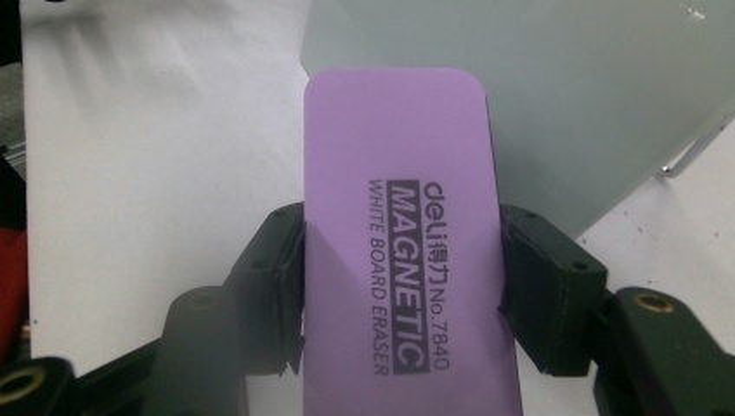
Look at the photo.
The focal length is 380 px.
Question: What is the distance between the camera and the point at x=455, y=97?
1) 56 mm
2) 92 mm
3) 20 mm
4) 34 mm
Answer: 2

Question: Tell me the distance from the viewpoint to the point at x=481, y=122.
1) 53 mm
2) 91 mm
3) 31 mm
4) 18 mm
Answer: 2

Question: From the viewpoint of this shot, is the point at x=578, y=195 under 290 mm away?
1) No
2) Yes
Answer: 2

Question: Can you tell how far the point at x=569, y=371 is from the camera?
1) 48 mm
2) 72 mm
3) 32 mm
Answer: 2

Question: how far apart the point at x=115, y=113 and the point at x=455, y=97
1) 150 mm
2) 250 mm
Answer: 2

Question: Which one is more distant from the lens: the point at x=624, y=89 or the point at x=115, y=113?
1) the point at x=115, y=113
2) the point at x=624, y=89
Answer: 1

Question: i need the depth for the point at x=685, y=96
1) 14 mm
2) 91 mm
3) 27 mm
4) 49 mm
Answer: 2

